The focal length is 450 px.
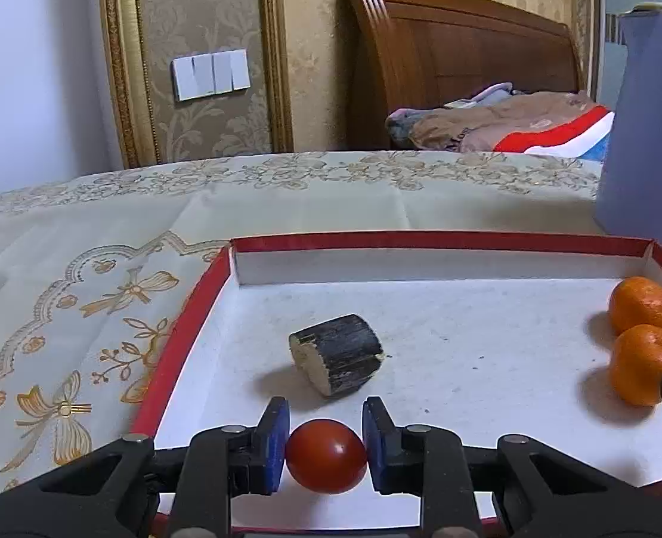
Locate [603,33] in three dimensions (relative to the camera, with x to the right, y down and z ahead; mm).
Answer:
(2169, -1925, 2720)

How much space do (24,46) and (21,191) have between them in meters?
0.337

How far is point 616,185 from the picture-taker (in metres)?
0.356

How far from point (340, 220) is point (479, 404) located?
22.8 centimetres

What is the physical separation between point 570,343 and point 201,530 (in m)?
0.242

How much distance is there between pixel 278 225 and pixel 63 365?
0.217 meters

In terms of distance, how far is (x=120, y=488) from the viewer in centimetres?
6.9

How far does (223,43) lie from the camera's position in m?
0.856

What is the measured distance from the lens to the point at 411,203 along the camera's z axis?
427mm

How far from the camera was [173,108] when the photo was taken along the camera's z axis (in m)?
0.833

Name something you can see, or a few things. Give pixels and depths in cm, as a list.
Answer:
- red-rimmed tray [449, 241]: 29.1 cm
- cherry tomato [325, 456]: 12.7 cm
- table [31, 262]: 35.8 cm

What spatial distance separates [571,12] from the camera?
7.034 ft

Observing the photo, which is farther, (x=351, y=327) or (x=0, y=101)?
(x=0, y=101)

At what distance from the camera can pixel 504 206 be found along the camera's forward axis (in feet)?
1.386

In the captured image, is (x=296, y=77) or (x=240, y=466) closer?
(x=240, y=466)

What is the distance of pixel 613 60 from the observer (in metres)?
2.761

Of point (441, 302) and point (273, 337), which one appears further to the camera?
point (441, 302)

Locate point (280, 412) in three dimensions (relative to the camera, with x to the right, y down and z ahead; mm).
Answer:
(-15, 43, 130)
